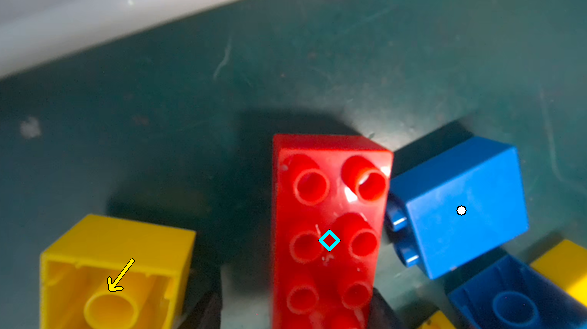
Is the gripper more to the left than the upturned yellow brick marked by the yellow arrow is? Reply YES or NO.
NO
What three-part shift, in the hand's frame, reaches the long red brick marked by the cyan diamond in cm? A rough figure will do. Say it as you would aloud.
right by one centimetre, up by three centimetres and back by one centimetre
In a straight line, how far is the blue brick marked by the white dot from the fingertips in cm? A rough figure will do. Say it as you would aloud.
six centimetres
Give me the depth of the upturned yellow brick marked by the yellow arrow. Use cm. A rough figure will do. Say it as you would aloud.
six centimetres
